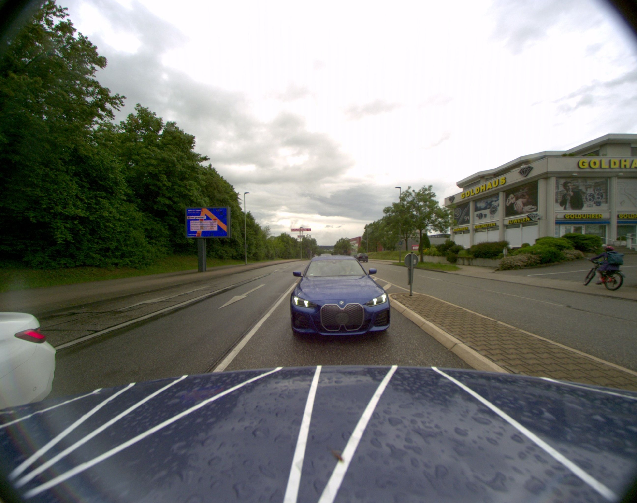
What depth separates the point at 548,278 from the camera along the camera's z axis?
12.5 m

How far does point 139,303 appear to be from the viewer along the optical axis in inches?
330

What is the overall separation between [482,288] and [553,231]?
20.4 m

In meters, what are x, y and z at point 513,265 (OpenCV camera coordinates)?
(14.17, 0.82, 16.36)

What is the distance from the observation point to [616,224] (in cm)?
2291

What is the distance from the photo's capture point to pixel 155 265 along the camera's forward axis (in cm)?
2106

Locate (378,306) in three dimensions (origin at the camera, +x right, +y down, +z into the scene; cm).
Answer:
(101, 91, 387)

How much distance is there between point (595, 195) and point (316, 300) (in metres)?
34.4

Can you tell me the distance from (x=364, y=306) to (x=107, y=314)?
26.6 ft

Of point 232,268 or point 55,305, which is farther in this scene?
point 232,268

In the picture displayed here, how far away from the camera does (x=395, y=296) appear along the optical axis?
8.16m

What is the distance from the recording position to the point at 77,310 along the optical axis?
7225 mm

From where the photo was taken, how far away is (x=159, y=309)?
23.9ft

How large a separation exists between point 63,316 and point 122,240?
40.3 ft

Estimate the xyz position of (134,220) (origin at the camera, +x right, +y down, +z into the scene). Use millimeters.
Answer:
(-14664, -2668, 17660)

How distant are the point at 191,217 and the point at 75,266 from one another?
800 centimetres

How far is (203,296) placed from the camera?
30.7ft

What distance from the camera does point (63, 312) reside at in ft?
22.6

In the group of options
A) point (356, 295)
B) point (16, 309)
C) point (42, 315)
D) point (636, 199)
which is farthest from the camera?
point (636, 199)

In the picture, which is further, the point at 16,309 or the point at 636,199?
the point at 636,199

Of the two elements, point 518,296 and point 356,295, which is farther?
point 518,296

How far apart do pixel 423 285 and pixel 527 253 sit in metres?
11.9

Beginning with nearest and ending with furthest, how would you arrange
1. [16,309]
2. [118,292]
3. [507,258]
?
[16,309]
[118,292]
[507,258]
